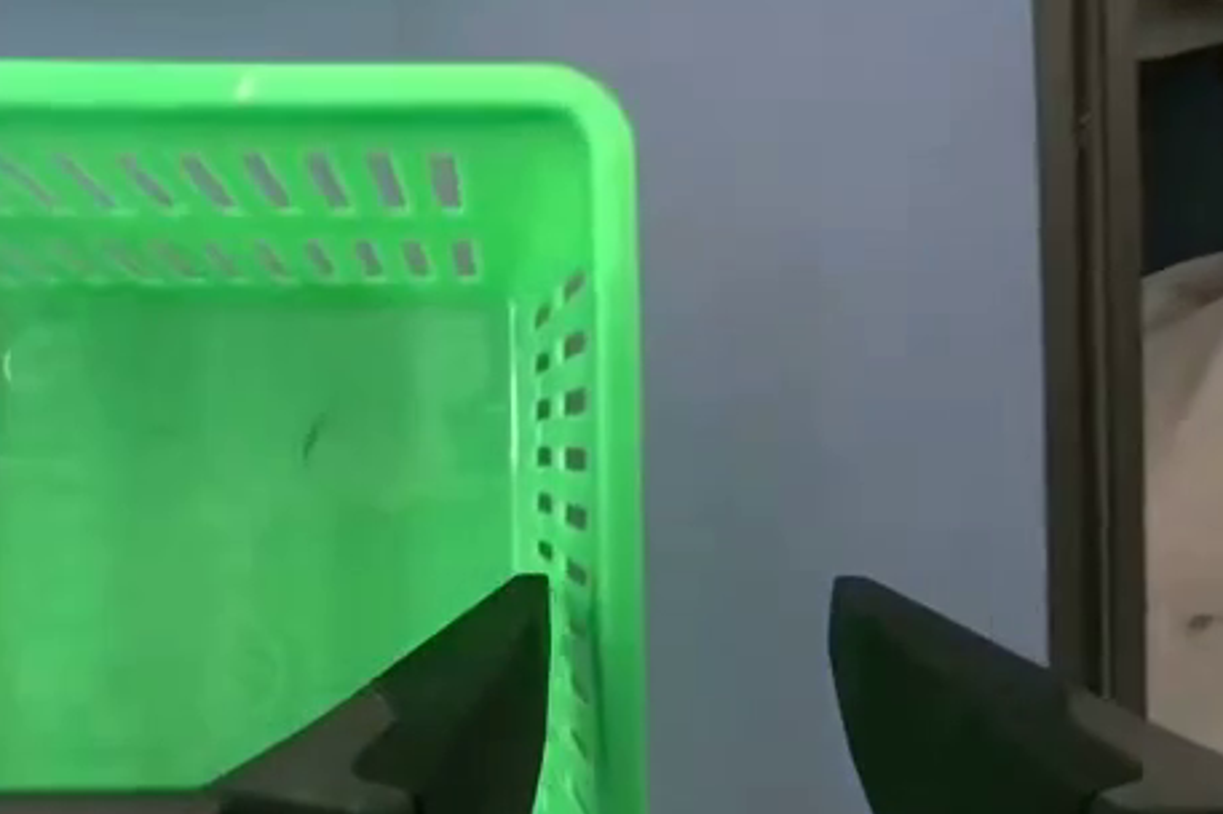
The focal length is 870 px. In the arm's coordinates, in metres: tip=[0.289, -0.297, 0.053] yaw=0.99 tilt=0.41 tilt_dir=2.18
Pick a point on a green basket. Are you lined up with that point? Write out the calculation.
Green basket: at (194, 322)
Spot straight below the gripper: (625, 573)
Error right in the picture ≈ -0.077 m
Error up in the picture ≈ 0.044 m
Picture right, in the arm's axes = (cos(yaw), sin(yaw)) = (cos(0.99), sin(0.99)) = (0.549, 0.836)
Picture up, in the arm's axes = (-sin(yaw), cos(yaw)) = (-0.836, 0.549)
Move = error right × picture right + error up × picture up = -0.077 × (0.549, 0.836) + 0.044 × (-0.836, 0.549) = (-0.079, -0.040) m
New position = tip + move = (0.289, -0.297) + (-0.079, -0.040) = (0.210, -0.337) m
Length of the move = √((-0.079)² + (-0.040)²) = 0.089 m
Lined up (within 0.02 m)? 0.089 ≥ 0.02, so no
